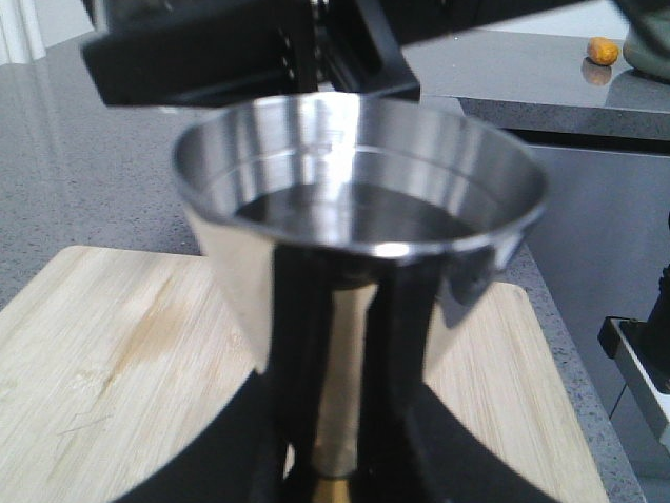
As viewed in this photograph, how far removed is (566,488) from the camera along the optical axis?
0.668 ft

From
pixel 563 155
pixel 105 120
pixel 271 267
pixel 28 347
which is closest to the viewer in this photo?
pixel 271 267

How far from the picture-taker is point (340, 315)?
5.5 centimetres

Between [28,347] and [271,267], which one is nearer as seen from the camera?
[271,267]

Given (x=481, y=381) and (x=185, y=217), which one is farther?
(x=185, y=217)

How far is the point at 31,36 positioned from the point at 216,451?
2.797 ft

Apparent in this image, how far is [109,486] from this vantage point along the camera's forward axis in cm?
19.2

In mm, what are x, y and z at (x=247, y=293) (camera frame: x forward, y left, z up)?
(61, 10, -5)

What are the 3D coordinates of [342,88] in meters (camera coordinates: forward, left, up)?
(0.175, -0.003, 0.055)

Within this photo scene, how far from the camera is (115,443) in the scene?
0.678ft

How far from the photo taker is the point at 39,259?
33.5 cm

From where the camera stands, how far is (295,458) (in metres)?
0.074

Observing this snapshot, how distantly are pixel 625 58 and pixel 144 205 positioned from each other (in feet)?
2.905

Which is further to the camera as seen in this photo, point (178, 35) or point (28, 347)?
point (28, 347)

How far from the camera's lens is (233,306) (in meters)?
0.070

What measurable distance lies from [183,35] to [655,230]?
828 millimetres

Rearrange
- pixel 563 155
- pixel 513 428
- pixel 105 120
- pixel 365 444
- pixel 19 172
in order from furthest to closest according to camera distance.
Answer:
pixel 563 155
pixel 105 120
pixel 19 172
pixel 513 428
pixel 365 444

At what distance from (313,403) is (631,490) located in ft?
0.702

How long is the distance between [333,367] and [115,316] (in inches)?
9.19

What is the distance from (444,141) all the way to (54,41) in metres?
0.906

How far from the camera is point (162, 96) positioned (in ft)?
0.594

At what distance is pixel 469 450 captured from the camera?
6.9cm

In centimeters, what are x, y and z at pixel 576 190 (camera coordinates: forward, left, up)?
(77.8, -36.1, 9.2)
